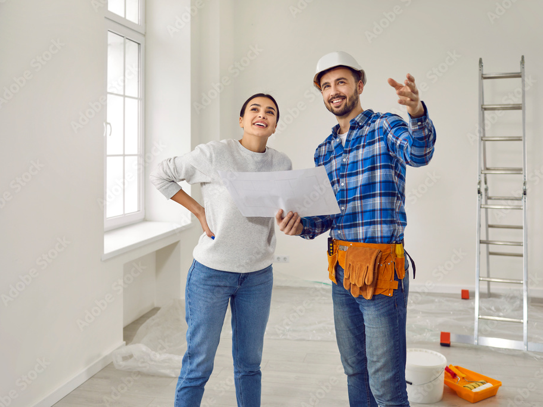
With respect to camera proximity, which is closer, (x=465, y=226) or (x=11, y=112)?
(x=11, y=112)

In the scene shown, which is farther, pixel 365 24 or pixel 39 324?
pixel 365 24

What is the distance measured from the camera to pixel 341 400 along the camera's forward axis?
7.87 feet

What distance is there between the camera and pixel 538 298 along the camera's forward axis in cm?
414

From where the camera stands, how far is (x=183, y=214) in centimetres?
390

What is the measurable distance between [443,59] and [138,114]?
108 inches

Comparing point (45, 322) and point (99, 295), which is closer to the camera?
point (45, 322)

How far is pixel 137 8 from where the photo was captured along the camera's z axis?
12.4 feet

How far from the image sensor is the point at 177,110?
12.7 feet

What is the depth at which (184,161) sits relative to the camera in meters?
1.76

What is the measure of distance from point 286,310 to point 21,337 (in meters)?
2.18

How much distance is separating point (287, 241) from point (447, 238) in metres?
1.50

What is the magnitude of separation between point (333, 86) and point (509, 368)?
2.11m

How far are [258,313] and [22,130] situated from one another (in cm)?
127

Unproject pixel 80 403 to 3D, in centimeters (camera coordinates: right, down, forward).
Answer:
(-94, 98, 230)

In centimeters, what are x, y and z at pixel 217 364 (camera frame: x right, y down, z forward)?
(-32, 97, 283)

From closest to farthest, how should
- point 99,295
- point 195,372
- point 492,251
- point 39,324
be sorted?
point 195,372, point 39,324, point 99,295, point 492,251

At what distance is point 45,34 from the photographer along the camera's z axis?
215 cm

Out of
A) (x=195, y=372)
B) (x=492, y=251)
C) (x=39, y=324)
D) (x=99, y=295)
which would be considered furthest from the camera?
(x=492, y=251)

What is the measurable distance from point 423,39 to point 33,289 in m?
3.81

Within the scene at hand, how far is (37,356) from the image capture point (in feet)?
7.08

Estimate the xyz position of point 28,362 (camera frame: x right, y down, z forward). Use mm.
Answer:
(-1087, 713, 2102)

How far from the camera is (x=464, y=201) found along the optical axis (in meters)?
4.36
